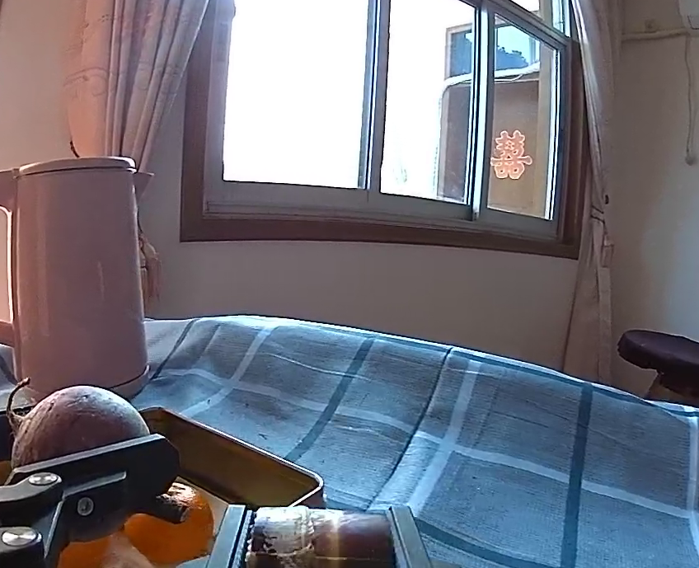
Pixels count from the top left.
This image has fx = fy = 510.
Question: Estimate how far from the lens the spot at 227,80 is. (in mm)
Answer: 1221 mm

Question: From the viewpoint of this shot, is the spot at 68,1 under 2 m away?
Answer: yes

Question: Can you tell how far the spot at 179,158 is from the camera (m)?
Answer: 1.156 m

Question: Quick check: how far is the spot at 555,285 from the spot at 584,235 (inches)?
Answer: 12.3 in

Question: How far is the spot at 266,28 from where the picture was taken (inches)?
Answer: 52.0 in

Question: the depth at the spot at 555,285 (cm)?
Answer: 219.0 cm

